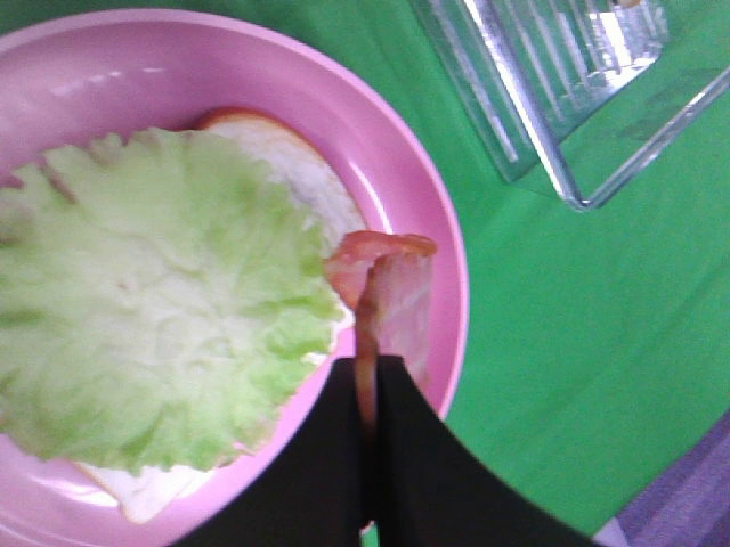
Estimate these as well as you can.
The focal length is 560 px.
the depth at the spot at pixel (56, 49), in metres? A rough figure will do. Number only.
0.16
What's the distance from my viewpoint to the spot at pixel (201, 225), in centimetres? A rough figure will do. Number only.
18
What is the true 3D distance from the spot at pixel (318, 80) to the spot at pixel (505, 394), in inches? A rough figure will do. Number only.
7
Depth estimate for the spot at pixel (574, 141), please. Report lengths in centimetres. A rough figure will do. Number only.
27
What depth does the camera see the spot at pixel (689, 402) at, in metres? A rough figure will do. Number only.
0.36
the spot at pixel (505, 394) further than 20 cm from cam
Yep
